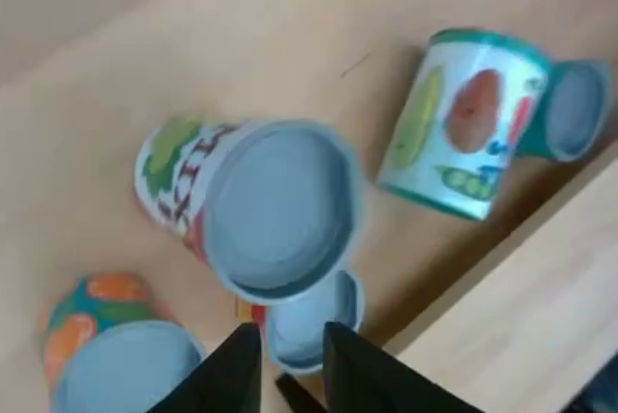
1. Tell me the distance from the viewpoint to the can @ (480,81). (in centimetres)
Close to 22.9 centimetres.
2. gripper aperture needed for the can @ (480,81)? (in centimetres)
Around 5.9 centimetres across.
